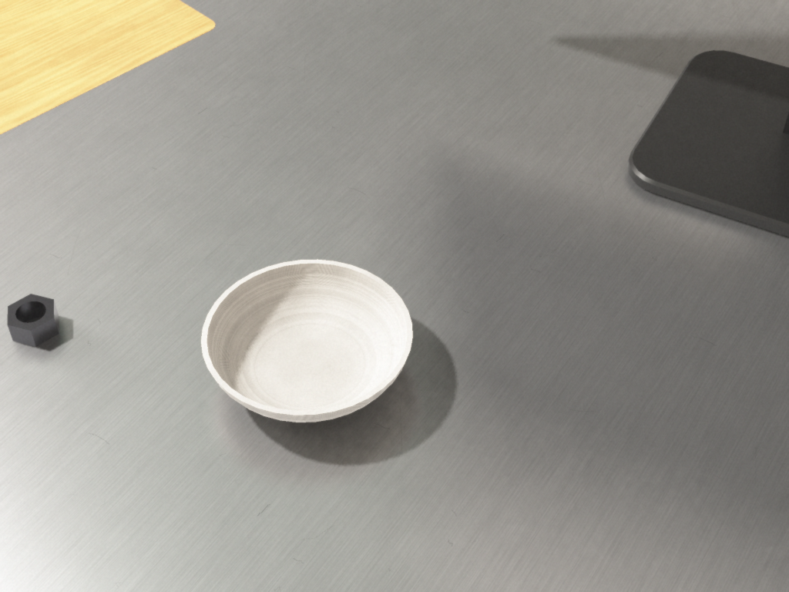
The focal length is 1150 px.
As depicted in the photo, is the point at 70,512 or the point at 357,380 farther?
the point at 357,380

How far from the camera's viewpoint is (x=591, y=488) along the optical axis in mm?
583

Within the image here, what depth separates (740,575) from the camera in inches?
21.59

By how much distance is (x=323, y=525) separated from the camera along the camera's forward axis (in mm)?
568

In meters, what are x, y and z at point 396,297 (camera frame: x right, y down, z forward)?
(0.001, 0.001, 0.636)

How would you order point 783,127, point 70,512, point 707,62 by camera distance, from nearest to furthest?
point 70,512 → point 783,127 → point 707,62

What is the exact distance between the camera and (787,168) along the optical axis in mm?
746

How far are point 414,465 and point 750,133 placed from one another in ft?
1.145

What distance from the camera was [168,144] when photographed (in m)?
0.780

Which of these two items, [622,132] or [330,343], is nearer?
[330,343]

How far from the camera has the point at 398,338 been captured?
0.629 m

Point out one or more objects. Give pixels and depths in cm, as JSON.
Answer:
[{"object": "bowl", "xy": [307, 340], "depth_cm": 64.9}]

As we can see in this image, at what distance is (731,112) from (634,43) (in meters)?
0.112

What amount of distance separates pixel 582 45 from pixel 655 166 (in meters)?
0.158

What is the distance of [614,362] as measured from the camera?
64.2cm

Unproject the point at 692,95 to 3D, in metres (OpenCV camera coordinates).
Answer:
(0.207, -0.139, 0.801)

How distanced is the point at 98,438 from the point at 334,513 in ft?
0.440

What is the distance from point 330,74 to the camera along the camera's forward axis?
837 millimetres
